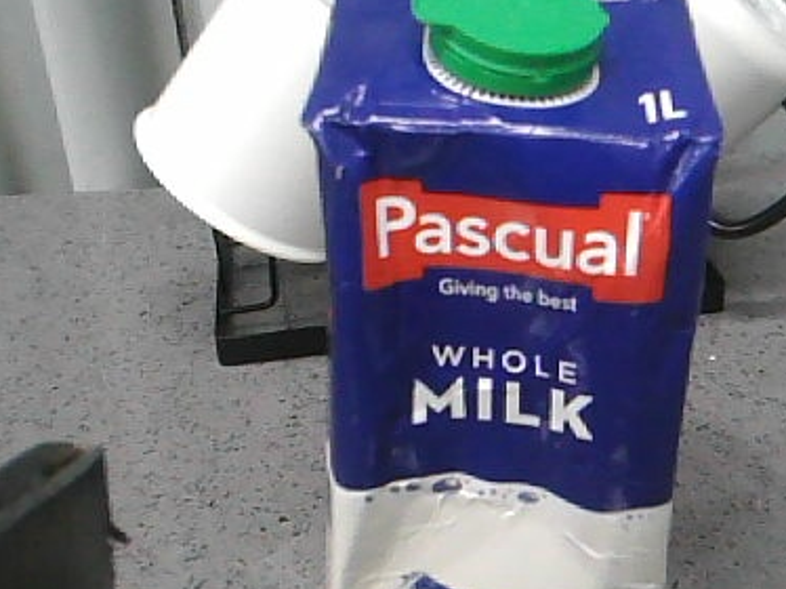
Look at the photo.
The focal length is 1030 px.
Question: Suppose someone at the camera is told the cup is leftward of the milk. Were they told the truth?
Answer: yes

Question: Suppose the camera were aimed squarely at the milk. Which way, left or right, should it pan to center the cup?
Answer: left

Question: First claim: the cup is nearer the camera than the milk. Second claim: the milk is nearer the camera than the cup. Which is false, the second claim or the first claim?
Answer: the first claim

